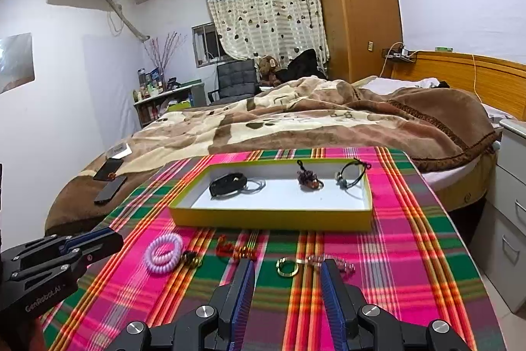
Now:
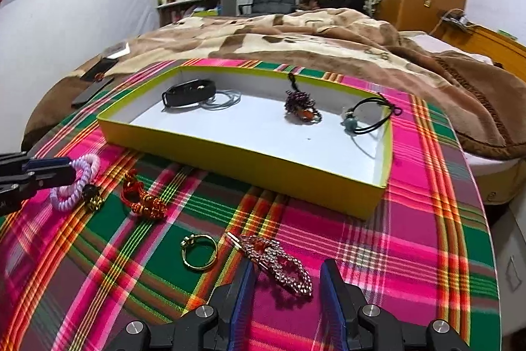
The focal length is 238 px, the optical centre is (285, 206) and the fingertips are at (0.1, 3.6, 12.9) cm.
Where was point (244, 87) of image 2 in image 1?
[263, 174]
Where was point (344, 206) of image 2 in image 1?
[353, 227]
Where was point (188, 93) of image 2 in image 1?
[225, 184]
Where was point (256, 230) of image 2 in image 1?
[312, 252]
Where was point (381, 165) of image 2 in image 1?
[367, 201]
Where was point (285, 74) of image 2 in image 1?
[288, 160]
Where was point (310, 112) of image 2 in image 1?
[316, 182]
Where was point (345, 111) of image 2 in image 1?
[337, 175]
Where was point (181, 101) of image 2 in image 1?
[223, 190]
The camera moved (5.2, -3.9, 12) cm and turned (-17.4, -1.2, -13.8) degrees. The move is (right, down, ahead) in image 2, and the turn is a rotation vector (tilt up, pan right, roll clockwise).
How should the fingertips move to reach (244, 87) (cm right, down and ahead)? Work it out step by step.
Same point in image 1: (263, 174)
Lens distortion: too large to triangulate
Depth ≈ 26.5 cm
Right of the camera ≈ -5.1 cm
Down from the camera ≈ -14.7 cm
Offset = (right, down, depth) − fingertips = (-5.1, -14.7, 26.5) − (0.1, 3.6, 12.9) = (-5.2, -18.3, 13.6) cm
Is that point where the fingertips would close? no
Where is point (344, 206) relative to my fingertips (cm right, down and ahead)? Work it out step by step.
Same point in image 1: (353, 227)
Lens distortion: too large to triangulate
Depth ≈ 15.2 cm
Right of the camera = (x − centre x) × depth / focal length = (344 − 285) × 15.2 / 238 = 3.8 cm
Down from the camera = (y − centre y) × depth / focal length = (206 − 206) × 15.2 / 238 = 0.0 cm
Offset = (right, down, depth) − fingertips = (3.8, 0.0, 15.2) − (0.1, 3.6, 12.9) = (3.7, -3.6, 2.3) cm
Is that point where the fingertips would close? no
